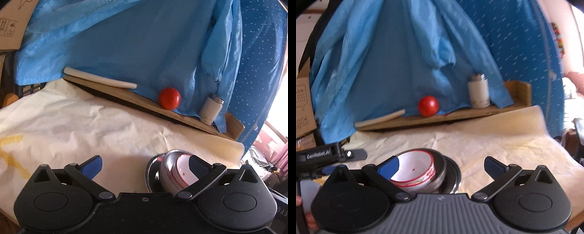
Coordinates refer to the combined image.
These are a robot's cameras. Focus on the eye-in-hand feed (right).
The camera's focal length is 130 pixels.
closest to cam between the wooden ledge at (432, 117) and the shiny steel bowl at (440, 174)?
shiny steel bowl
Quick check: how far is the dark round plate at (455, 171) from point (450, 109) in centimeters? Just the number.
26
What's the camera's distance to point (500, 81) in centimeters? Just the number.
42
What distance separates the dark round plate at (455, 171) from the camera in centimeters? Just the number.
24
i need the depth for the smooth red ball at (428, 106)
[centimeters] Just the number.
42
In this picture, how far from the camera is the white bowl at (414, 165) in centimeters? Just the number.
23
